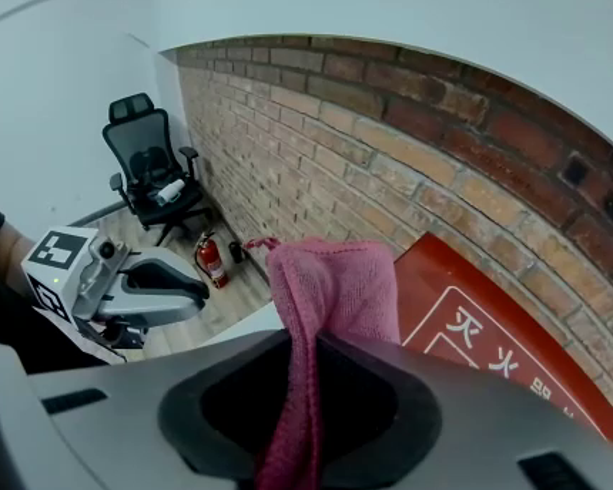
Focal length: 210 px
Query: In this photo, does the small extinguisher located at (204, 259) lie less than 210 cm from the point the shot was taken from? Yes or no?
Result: Yes.
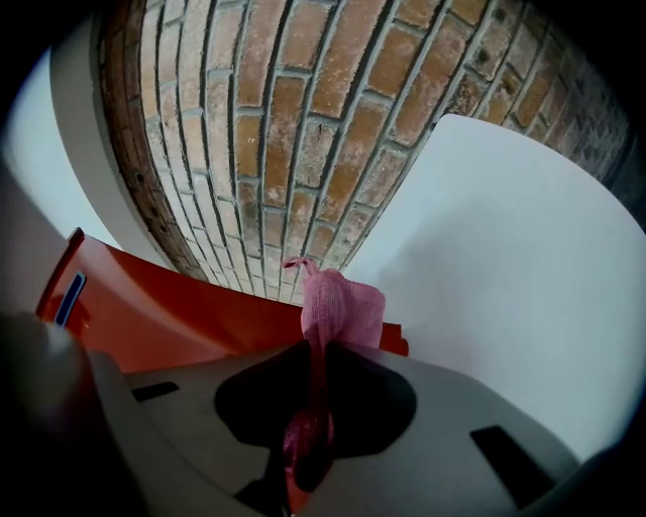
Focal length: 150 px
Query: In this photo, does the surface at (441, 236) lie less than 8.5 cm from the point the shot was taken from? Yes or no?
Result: No.
